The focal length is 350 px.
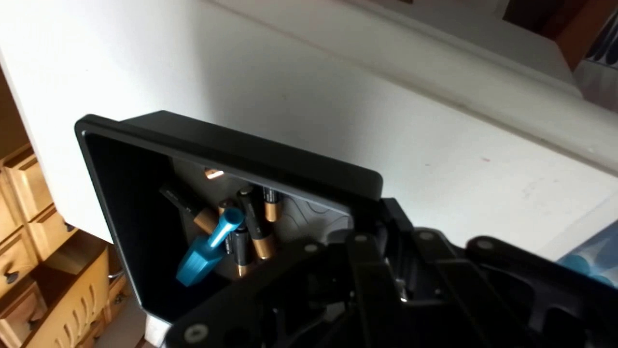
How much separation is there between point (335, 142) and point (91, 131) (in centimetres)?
13.8

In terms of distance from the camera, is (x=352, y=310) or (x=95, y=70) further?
(x=95, y=70)

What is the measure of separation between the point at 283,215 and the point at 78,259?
1.026m

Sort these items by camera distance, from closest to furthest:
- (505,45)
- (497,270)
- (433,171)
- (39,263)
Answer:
1. (497,270)
2. (433,171)
3. (505,45)
4. (39,263)

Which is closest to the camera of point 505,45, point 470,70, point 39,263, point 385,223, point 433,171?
point 385,223

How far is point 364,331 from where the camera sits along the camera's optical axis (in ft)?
0.245

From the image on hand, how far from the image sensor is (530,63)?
244 mm

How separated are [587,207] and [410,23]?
0.146 meters

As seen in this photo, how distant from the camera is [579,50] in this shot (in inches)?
13.17

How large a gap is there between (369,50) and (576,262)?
226 millimetres

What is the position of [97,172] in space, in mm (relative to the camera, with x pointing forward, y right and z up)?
(199, -120, 2)

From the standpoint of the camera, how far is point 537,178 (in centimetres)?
20.2

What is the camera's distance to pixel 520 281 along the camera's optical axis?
4.17 inches

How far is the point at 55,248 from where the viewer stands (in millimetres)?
928

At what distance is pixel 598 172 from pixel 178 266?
285 mm

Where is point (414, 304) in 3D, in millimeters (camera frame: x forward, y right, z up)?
(95, 28, -34)

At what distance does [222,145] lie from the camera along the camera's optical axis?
183 millimetres

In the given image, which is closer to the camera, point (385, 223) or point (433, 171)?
point (385, 223)

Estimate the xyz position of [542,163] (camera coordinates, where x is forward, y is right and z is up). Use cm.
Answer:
(19.5, 12.8, 0.7)

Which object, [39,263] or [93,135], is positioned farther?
[39,263]

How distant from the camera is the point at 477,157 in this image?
206 millimetres

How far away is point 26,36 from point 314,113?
22.3 centimetres

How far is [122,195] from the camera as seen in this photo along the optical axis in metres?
0.221
